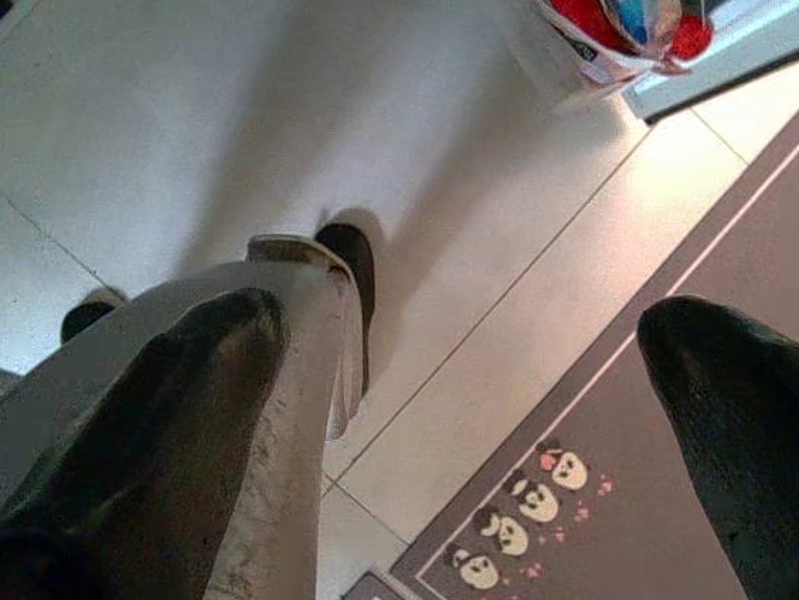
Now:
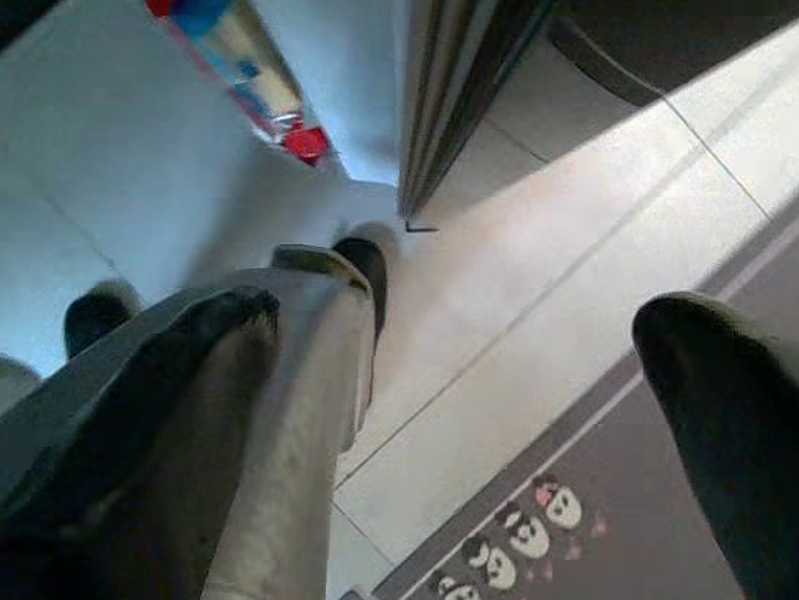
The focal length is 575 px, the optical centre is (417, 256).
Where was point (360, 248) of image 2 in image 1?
[343, 233]
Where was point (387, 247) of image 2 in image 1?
[369, 229]
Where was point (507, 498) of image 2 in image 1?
[513, 467]
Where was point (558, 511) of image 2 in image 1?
[564, 474]
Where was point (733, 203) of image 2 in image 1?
[711, 154]
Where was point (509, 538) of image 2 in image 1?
[518, 505]
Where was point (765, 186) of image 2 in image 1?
[743, 135]
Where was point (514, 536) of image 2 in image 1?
[523, 503]
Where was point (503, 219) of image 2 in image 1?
[485, 191]
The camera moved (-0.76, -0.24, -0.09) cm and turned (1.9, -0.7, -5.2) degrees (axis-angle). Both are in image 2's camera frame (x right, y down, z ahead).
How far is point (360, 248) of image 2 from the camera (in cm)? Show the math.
In image 1: (343, 233)
Lens distortion: small
With the camera's turn undone = (343, 233) rotated by (-1.9, 0.7, 5.2) degrees = (352, 246)
Parallax in x = 352 - 360 = -8 px, too small to triangulate
Estimated depth ≈ 60.5 cm
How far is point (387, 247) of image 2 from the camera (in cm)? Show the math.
In image 1: (369, 229)
Lens distortion: small
With the camera's turn undone = (369, 229) rotated by (-1.9, 0.7, 5.2) degrees = (378, 244)
Parallax in x = 378 - 387 = -9 px, too small to triangulate
Estimated depth ≈ 62.0 cm
